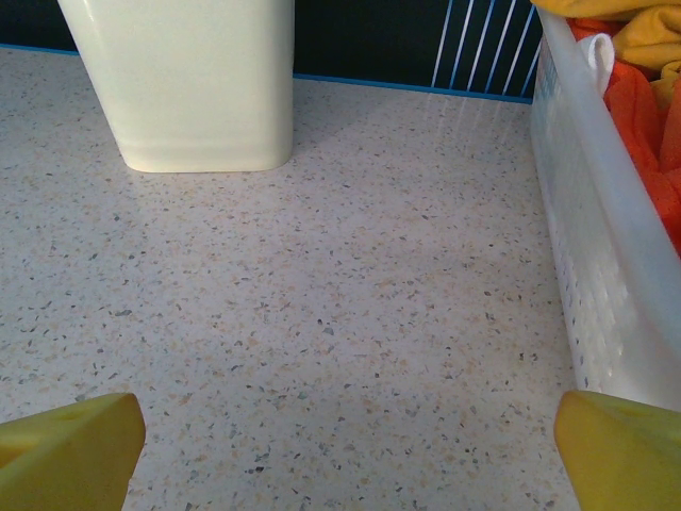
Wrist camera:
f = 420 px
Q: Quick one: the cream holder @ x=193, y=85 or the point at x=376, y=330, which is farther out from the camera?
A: the cream holder @ x=193, y=85
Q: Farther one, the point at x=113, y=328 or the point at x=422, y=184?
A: the point at x=422, y=184
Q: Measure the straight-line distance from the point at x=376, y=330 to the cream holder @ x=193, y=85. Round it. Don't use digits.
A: seven inches
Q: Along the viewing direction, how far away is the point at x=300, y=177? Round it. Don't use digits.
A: eleven inches
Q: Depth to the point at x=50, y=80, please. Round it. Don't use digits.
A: fourteen inches
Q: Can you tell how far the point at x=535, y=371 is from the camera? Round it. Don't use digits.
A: eight inches
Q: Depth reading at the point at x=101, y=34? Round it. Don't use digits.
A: eight inches
